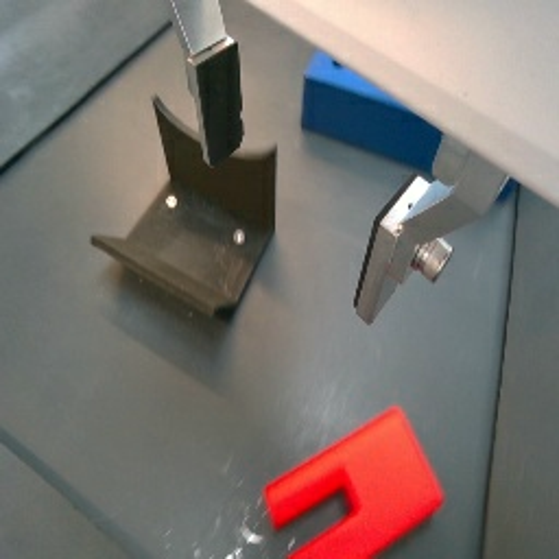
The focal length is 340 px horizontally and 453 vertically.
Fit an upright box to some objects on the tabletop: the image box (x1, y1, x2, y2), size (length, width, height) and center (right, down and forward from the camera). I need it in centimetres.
1. black bracket: [92, 98, 277, 314]; [11.9, 10.4, 6.0]; [-7.8, -3.6, 29.0] cm

